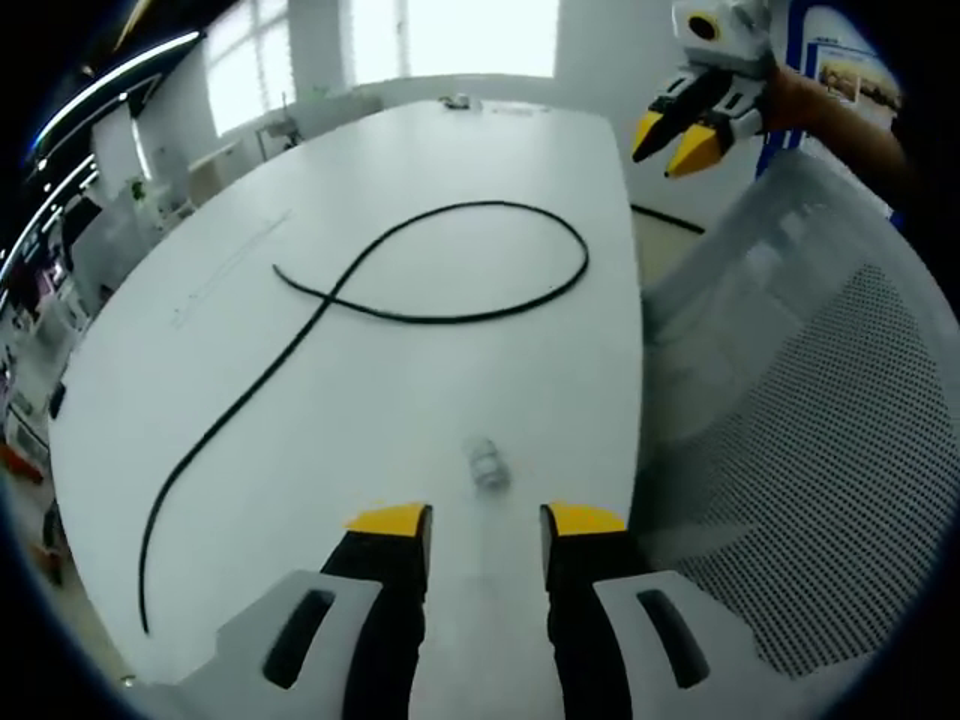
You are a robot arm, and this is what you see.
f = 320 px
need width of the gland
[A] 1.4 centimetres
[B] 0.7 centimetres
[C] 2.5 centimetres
[C]
